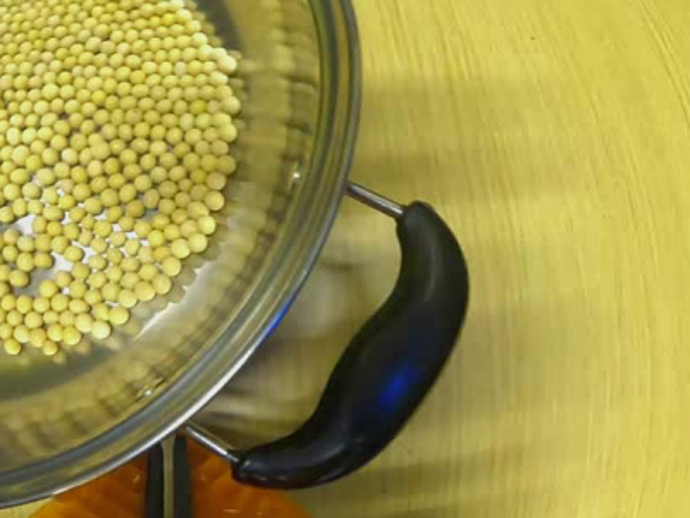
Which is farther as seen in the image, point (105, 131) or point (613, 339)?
point (613, 339)

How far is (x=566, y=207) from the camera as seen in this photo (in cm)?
21.4

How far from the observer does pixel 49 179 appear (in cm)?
16.8

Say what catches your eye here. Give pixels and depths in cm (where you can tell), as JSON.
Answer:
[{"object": "light wooden bench", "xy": [608, 102], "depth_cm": 22.9}, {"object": "curved black side handle", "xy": [375, 360]}]

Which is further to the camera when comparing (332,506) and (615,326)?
(615,326)

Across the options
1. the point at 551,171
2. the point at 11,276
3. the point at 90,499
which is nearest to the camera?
the point at 90,499

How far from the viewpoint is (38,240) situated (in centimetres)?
16.4

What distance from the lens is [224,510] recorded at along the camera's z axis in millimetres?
111

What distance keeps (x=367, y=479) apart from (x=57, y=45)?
218 millimetres

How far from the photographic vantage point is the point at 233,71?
180 millimetres

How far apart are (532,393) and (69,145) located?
0.650ft

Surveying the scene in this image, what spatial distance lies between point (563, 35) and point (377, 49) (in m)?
0.098

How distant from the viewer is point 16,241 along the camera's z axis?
163 mm

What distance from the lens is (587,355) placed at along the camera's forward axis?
0.662 feet

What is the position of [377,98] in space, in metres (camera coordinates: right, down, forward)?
(0.016, -0.072, 0.215)

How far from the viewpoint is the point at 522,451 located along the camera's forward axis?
19.1cm

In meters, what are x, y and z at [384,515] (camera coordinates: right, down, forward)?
(0.021, 0.103, 0.180)

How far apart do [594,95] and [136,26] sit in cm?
20.3
